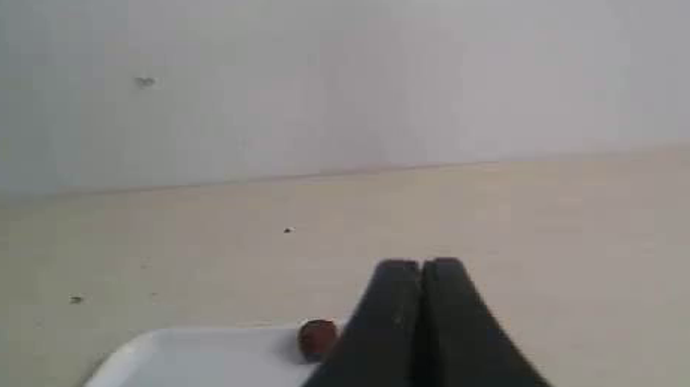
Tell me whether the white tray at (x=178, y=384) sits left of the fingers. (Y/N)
Y

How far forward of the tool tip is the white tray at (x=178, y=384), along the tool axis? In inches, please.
The approach depth from the fingertips to the white tray at (x=178, y=384) is about 10.8 inches.

